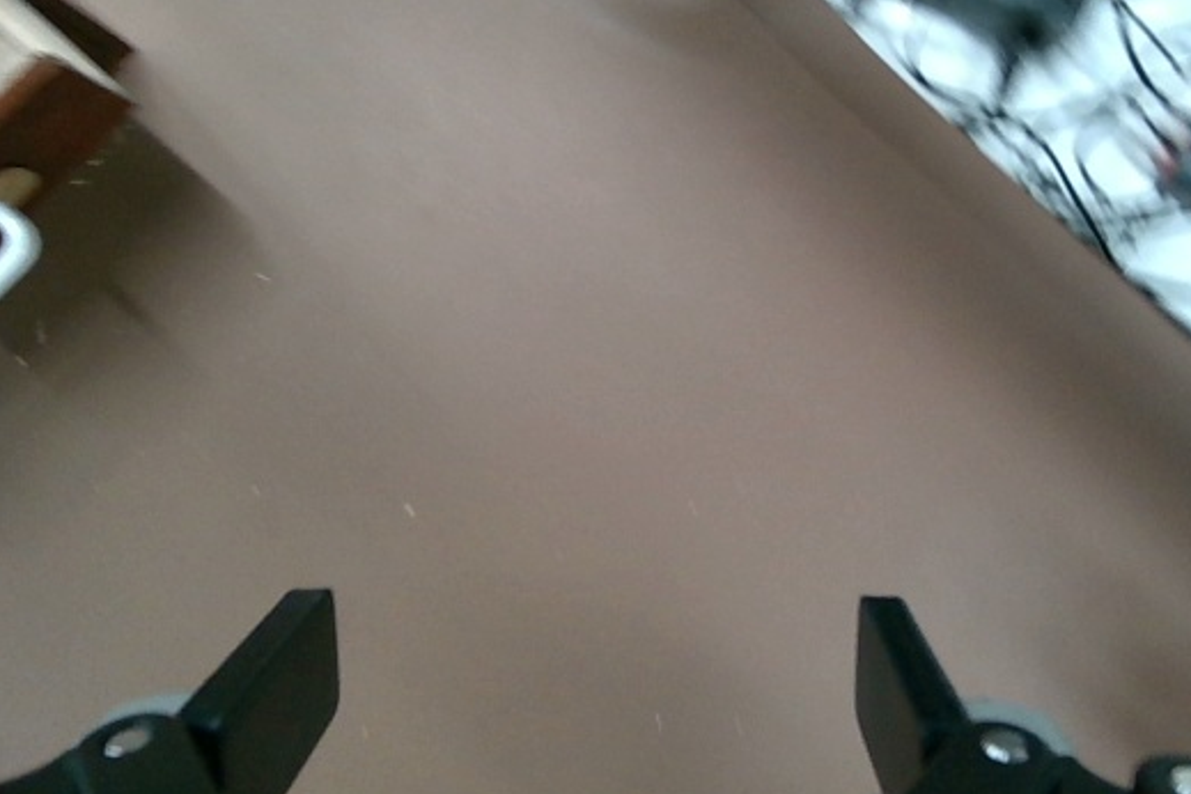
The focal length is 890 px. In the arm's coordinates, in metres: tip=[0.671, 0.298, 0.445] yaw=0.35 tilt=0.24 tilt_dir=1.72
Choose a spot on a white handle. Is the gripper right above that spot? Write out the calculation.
White handle: pixel (19, 251)
Where the gripper would land: (611, 463)
Error right in the picture ≈ -0.303 m
Error up in the picture ≈ 0.120 m
Picture right, in the arm's axes = (cos(yaw), sin(yaw)) = (cos(0.35), sin(0.35)) = (0.939, 0.343)
Picture up, in the arm's axes = (-sin(yaw), cos(yaw)) = (-0.343, 0.939)
Move = error right · picture right + error up · picture up = -0.303 · (0.939, 0.343) + 0.120 · (-0.343, 0.939) = (-0.326, 0.009) m
Goal = tip + move = (0.671, 0.298) + (-0.326, 0.009) = (0.345, 0.307) m
Distance to move = √((-0.326)² + 0.009²) = 0.326 m
Lined up (within 0.02 m)? 0.326 ≥ 0.02, so no
